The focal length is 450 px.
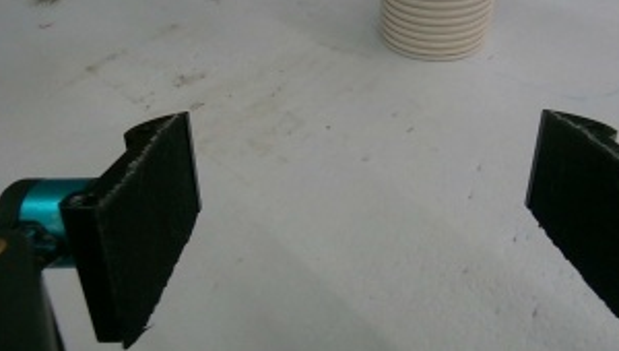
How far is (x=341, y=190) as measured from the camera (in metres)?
0.214

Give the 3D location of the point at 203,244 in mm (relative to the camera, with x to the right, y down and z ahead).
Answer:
(-47, 30, 201)

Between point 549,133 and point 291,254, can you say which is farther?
point 291,254

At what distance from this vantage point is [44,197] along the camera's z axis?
82 millimetres

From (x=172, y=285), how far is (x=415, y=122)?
0.482 feet

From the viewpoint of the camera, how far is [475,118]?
240 millimetres

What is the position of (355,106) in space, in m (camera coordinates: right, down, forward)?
(0.027, -0.040, 0.256)

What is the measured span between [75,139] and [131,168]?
0.671 feet

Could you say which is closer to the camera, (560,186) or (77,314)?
(560,186)

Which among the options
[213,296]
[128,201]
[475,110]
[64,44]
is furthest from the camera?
[64,44]

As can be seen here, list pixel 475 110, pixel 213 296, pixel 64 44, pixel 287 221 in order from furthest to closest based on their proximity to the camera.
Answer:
1. pixel 64 44
2. pixel 475 110
3. pixel 287 221
4. pixel 213 296

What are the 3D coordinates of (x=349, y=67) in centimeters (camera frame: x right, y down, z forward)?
(2.6, -6.9, 28.4)

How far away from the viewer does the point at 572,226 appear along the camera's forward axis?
0.092 meters

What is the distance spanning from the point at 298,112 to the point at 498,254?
0.132m

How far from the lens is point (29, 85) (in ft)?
0.994

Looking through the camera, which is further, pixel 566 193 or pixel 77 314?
pixel 77 314

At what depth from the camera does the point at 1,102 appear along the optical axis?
0.958 feet

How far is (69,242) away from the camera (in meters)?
0.072

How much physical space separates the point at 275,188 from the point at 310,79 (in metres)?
0.090

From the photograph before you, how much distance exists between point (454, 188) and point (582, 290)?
6.6 centimetres

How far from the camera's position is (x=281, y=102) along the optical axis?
26.6 cm

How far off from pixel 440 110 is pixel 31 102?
25.3 cm

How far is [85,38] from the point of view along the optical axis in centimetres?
34.1
